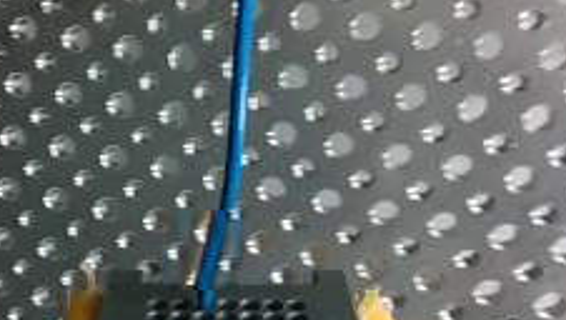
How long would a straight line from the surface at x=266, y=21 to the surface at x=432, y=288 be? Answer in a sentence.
The 3D distance between the surface at x=266, y=21 and the surface at x=432, y=288 comes to 10.9 cm.
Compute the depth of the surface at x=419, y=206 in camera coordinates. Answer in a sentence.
From where the picture was taken, the surface at x=419, y=206 is about 26.2 cm away.
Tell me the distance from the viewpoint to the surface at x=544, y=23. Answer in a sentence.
The surface at x=544, y=23 appears at a camera distance of 24.9 cm.
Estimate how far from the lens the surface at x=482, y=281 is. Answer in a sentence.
From the look of it, the surface at x=482, y=281 is 26.4 cm from the camera.
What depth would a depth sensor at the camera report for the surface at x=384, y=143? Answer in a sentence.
Relative to the camera, the surface at x=384, y=143 sits at a depth of 26.1 cm.
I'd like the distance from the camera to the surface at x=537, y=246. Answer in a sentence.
The surface at x=537, y=246 has a depth from the camera of 26.0 cm.
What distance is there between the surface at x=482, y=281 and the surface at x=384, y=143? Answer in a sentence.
As the crow flies, the surface at x=482, y=281 to the surface at x=384, y=143 is 5.8 cm.
